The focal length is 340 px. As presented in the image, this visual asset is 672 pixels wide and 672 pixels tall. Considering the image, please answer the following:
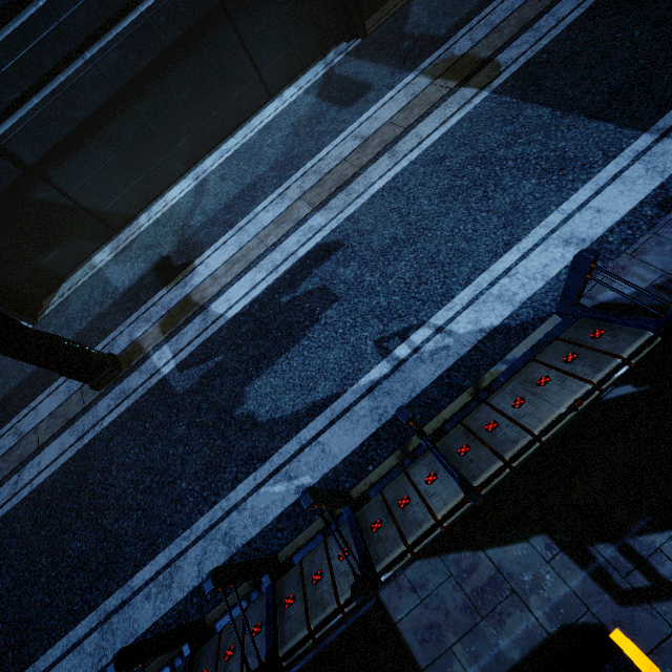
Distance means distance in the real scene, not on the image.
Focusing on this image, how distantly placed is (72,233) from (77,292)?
5.33 feet

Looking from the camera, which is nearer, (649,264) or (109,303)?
(649,264)

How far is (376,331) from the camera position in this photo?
16.8ft

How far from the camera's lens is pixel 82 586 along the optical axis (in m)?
5.12

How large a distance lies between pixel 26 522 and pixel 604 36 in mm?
13620

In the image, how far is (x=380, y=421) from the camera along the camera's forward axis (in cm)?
449

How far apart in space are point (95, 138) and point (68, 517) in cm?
846

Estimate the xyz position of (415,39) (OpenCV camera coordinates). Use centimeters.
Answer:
(196, -733, 830)

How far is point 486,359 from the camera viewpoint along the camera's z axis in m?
4.32

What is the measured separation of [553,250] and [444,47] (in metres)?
6.24

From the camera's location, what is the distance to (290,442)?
15.9 feet

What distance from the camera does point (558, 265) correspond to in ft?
14.8

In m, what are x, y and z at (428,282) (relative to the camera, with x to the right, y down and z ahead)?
(1.42, -0.81, 5.14)

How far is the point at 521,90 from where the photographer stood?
6.17 meters

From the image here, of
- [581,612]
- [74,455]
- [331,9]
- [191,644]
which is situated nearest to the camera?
[581,612]

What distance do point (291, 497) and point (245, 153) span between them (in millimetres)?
8585

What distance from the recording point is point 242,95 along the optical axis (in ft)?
30.7

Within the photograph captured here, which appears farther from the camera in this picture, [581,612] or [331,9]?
[331,9]

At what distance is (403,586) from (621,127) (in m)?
6.98

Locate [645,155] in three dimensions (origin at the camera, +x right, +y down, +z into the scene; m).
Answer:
(4.34, -2.52, 4.71)

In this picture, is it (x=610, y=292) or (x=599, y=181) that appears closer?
(x=610, y=292)

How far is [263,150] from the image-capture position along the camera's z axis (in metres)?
8.75

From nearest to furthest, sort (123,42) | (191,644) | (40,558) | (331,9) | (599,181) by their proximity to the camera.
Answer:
(191,644)
(599,181)
(40,558)
(123,42)
(331,9)
